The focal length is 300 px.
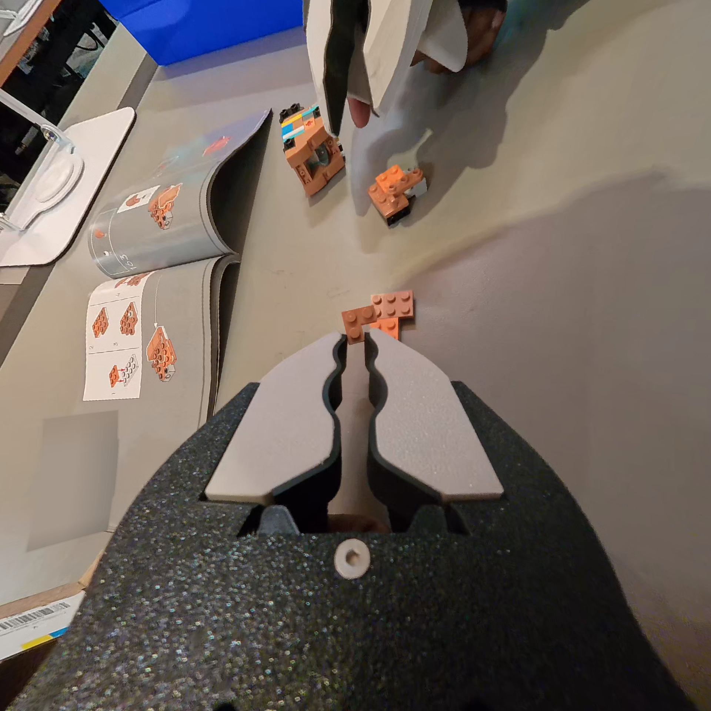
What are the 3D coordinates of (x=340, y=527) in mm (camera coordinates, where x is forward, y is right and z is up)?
(145, -7, -84)

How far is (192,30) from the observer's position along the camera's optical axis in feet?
1.105

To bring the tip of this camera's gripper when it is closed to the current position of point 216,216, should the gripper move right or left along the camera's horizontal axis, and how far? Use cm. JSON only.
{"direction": "left", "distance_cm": 11.8}

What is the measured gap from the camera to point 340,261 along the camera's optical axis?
0.196m

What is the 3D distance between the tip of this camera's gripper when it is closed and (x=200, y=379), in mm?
114

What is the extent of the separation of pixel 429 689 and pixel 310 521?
123 millimetres

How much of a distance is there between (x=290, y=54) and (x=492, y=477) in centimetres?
41.1

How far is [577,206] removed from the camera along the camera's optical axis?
6.14 inches

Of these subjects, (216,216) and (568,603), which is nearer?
(568,603)

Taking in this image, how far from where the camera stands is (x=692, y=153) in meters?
0.145

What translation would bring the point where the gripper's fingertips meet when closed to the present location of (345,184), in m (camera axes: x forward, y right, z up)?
(0.072, -0.007, 0.114)

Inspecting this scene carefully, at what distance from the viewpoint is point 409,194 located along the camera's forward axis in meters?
0.187

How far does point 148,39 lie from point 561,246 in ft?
1.721

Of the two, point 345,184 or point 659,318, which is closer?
point 659,318

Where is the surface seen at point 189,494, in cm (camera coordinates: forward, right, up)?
(6.4, -3.5, -3.0)

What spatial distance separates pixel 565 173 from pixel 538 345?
0.102 metres

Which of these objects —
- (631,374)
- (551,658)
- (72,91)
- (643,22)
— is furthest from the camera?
(72,91)

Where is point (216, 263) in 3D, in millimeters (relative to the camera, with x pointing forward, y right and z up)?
(203, -94, 63)

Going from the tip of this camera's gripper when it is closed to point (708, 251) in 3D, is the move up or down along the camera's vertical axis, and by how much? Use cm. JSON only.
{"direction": "up", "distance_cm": 3.6}

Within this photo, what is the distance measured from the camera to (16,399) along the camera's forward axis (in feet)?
0.865

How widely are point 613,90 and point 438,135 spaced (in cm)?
9.6

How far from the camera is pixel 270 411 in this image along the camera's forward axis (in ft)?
0.277

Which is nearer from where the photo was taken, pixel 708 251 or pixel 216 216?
pixel 708 251

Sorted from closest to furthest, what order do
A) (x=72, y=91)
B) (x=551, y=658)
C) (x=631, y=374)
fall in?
(x=551, y=658) → (x=631, y=374) → (x=72, y=91)

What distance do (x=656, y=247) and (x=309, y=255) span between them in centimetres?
18.6

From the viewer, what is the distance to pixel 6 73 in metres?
1.108

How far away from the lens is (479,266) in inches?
6.45
